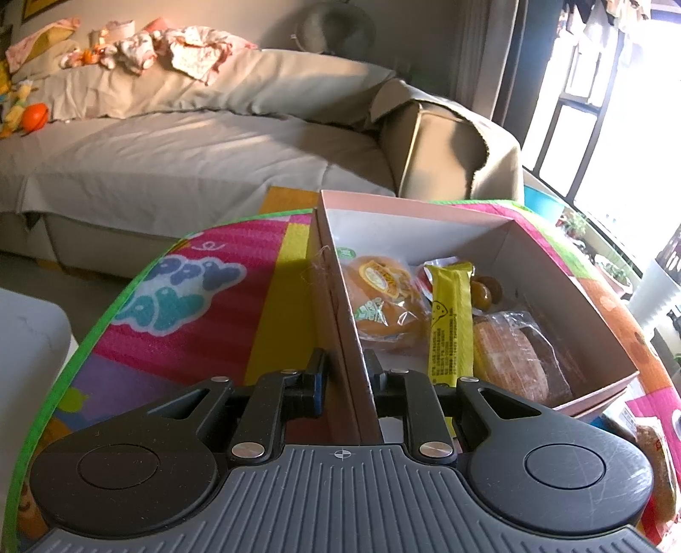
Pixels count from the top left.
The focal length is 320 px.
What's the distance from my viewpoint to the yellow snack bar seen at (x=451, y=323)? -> 7.3 in
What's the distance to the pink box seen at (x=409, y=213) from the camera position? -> 10.1 in
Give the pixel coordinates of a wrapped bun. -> (x=383, y=294)
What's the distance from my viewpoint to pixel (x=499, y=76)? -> 30.4 in
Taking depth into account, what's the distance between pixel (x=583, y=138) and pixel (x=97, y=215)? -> 137.4 in
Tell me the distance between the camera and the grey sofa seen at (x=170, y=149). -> 26.4 in
